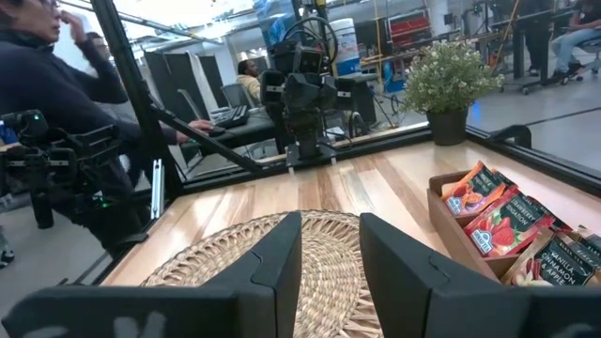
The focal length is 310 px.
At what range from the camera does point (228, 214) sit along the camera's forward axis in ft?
1.967

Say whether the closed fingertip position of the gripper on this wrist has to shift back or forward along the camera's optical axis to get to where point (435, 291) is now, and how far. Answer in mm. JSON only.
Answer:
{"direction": "back", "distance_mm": 52}

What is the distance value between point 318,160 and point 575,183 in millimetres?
462

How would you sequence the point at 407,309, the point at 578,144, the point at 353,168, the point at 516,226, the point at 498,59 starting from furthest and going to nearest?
the point at 498,59 → the point at 578,144 → the point at 353,168 → the point at 516,226 → the point at 407,309

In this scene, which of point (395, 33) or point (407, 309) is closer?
point (407, 309)

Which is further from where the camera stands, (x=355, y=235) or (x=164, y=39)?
(x=164, y=39)

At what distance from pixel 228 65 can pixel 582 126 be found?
416.8 centimetres

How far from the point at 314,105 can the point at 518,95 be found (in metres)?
4.509

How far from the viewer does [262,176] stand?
76.2cm

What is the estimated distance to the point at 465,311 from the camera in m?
0.049

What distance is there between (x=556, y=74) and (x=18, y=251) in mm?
6203

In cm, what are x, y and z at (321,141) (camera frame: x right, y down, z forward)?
(5.1, -7.4, 77.5)

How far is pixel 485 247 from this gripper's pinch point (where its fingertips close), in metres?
0.252

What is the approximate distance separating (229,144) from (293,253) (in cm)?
104.2

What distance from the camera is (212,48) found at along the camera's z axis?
4397 millimetres

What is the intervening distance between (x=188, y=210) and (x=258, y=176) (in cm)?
18.5

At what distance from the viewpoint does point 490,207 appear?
31.9 cm

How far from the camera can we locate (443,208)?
368 mm

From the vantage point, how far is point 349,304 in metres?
0.310

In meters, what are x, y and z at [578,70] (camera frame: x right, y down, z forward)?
(3.391, -1.219, 3.695)

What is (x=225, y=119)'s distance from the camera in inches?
46.85

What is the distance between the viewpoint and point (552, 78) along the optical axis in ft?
12.664

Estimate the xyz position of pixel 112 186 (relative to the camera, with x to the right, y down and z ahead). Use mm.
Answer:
(-491, 41, 786)

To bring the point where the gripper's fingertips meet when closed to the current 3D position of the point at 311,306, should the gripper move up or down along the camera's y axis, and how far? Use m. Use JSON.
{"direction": "down", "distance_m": 0.124}

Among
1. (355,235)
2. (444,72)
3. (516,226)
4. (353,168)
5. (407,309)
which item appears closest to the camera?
(407,309)

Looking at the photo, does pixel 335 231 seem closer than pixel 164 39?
Yes

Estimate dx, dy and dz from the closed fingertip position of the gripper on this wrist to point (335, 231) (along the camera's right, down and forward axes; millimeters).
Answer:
(40, 71, 342)
